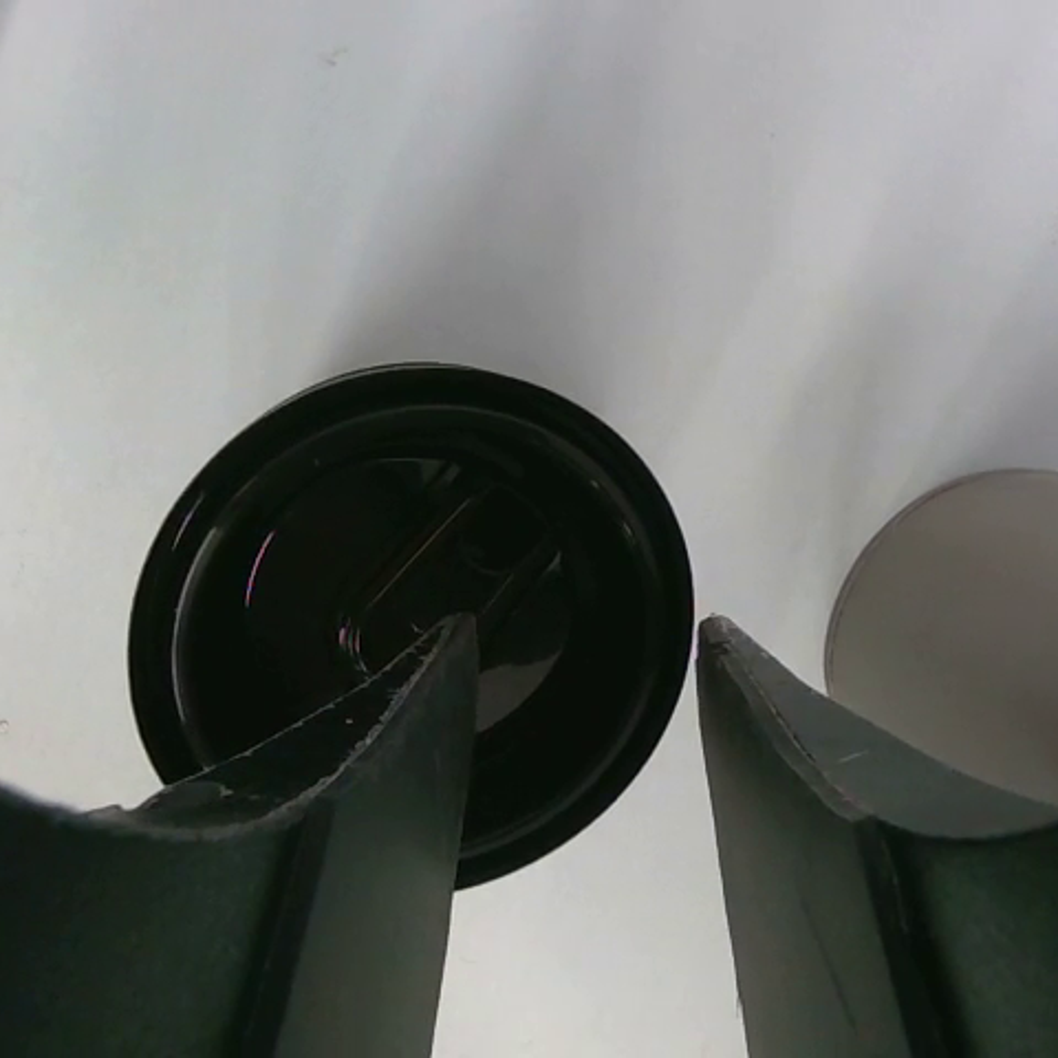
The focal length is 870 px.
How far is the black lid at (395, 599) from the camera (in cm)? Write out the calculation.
Physical size ~ 8.9 cm
Endpoints: (166, 519), (675, 698)
Apparent size = sqrt((675 - 166)**2 + (698 - 519)**2) = 540 px
Distance from the camera = focal length * physical size / apparent size = 870 * 8.9 / 540 = 14.3 cm
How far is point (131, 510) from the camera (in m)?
0.211
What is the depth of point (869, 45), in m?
0.211
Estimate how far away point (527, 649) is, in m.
0.157
